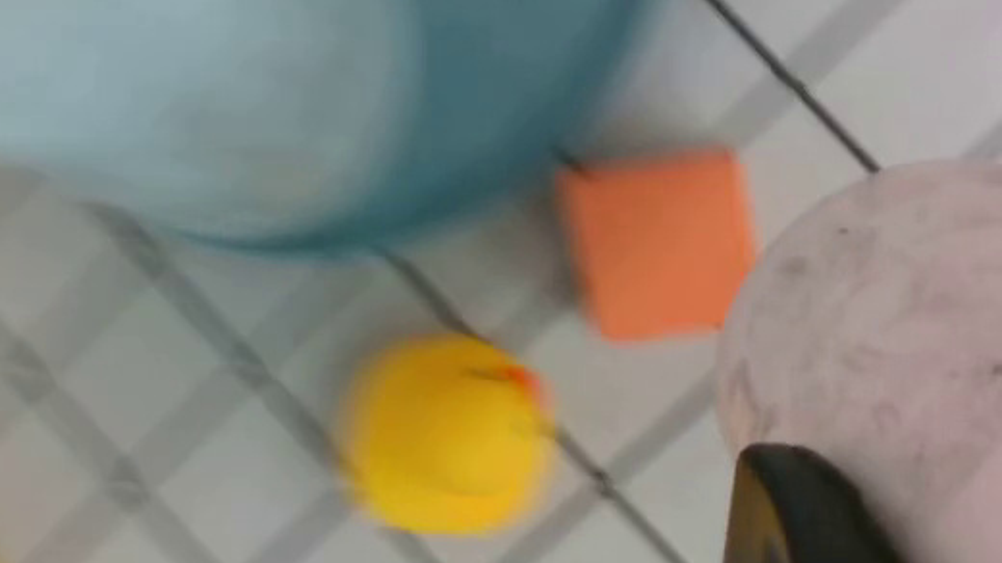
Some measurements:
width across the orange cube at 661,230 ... 3.9 centimeters
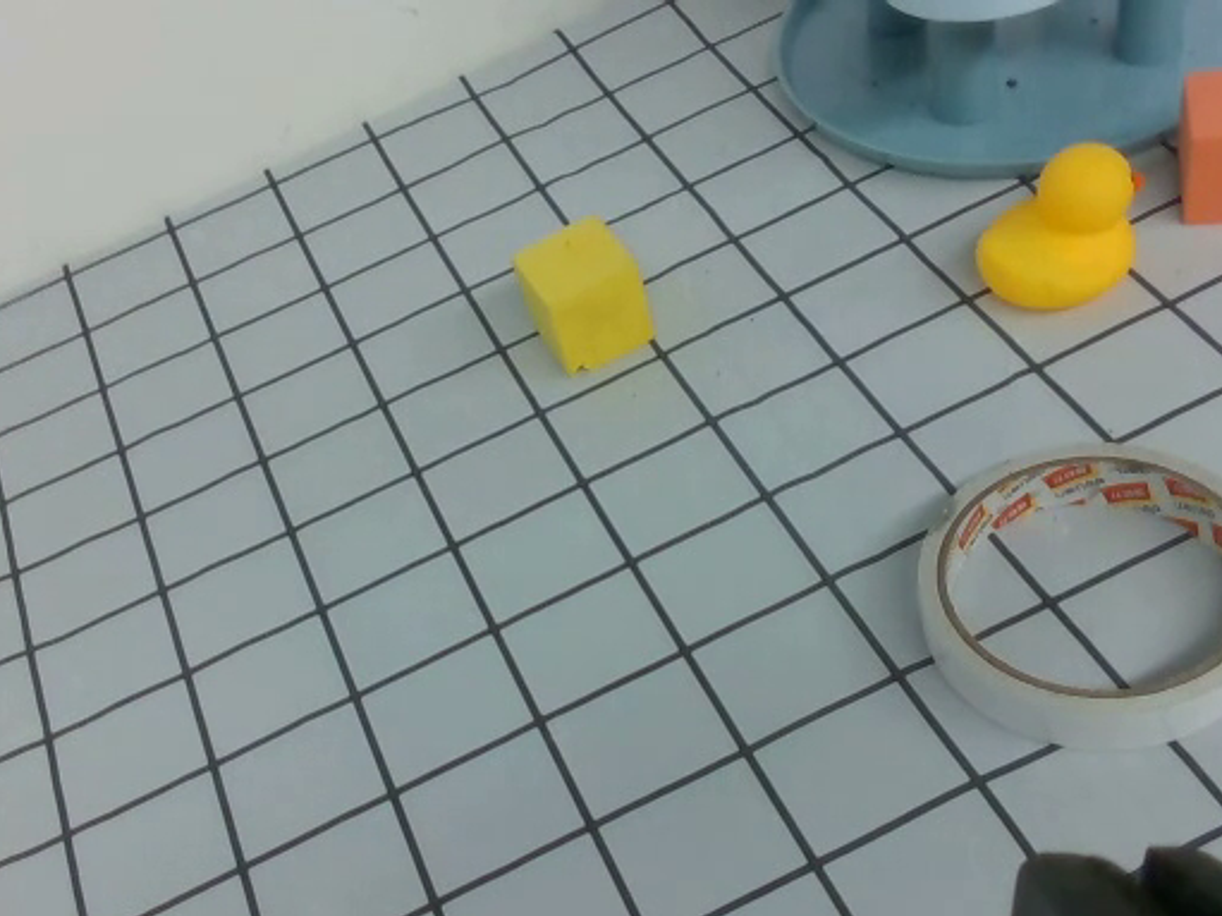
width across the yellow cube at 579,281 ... 3.8 centimeters
